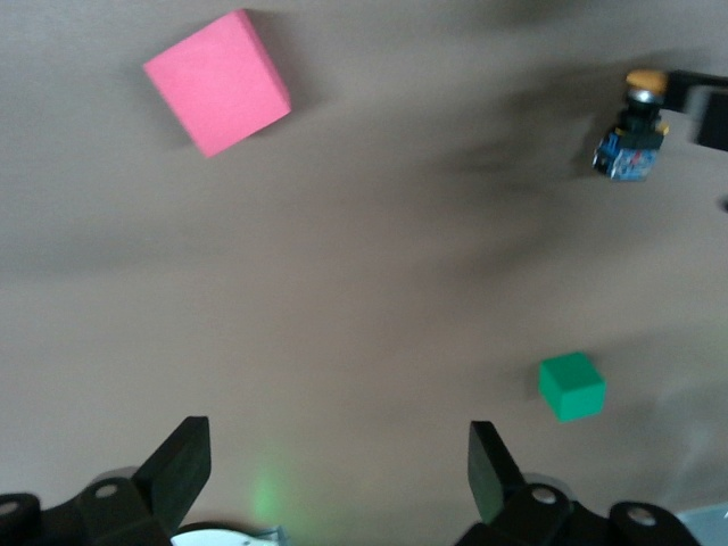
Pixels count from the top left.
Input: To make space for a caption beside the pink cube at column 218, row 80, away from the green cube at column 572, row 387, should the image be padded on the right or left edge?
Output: Left
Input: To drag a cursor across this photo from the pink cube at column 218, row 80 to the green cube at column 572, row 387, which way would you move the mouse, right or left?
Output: Right
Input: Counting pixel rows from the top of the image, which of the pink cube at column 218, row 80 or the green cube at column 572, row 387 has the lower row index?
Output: The pink cube
